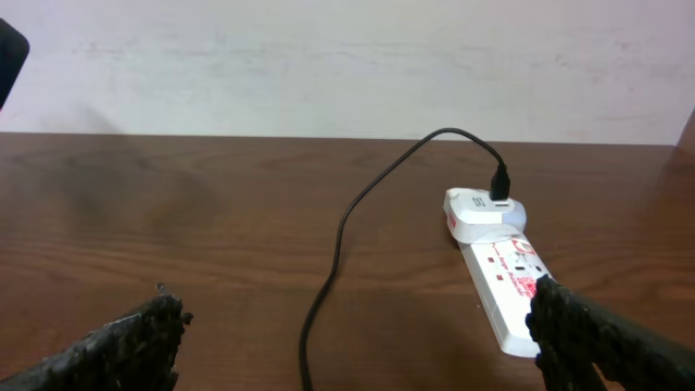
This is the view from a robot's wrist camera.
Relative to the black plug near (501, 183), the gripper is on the left.
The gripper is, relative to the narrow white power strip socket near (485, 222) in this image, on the left.
